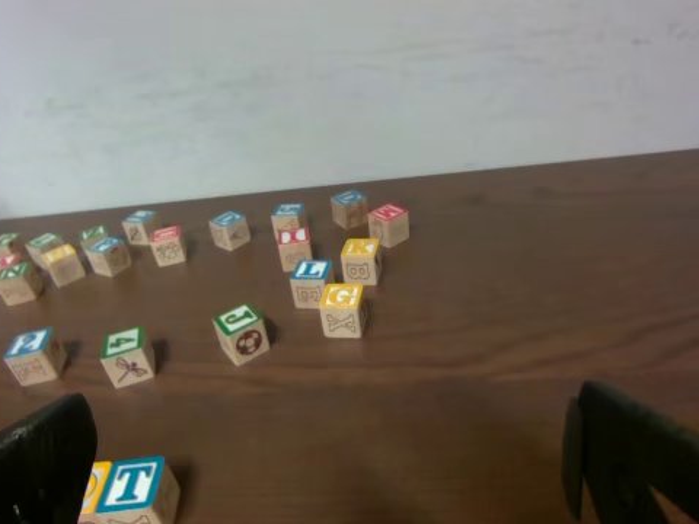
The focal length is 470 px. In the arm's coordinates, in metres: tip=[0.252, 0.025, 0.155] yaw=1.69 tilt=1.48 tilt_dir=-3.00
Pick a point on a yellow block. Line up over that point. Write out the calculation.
Yellow block: at (342, 296)
Spot straight below the gripper: below the image
Offset right in the image ≈ -0.006 m
Offset up in the image ≈ 0.233 m
Image right, in the arm's axes = (cos(yaw), sin(yaw)) = (cos(1.69), sin(1.69)) = (-0.119, 0.993)
Image up, in the arm's axes = (-sin(yaw), cos(yaw)) = (-0.993, -0.119)
Move = offset right × image right + offset up × image up = -0.006 × (-0.119, 0.993) + 0.233 × (-0.993, -0.119) = (-0.231, -0.034) m
New position = tip + move = (0.252, 0.025) + (-0.231, -0.034) = (0.021, -0.009) m
Length of the move = √((-0.231)² + (-0.034)²) = 0.233 m
Lined up already (within 0.02 m)? 0.233 ≥ 0.02, so no
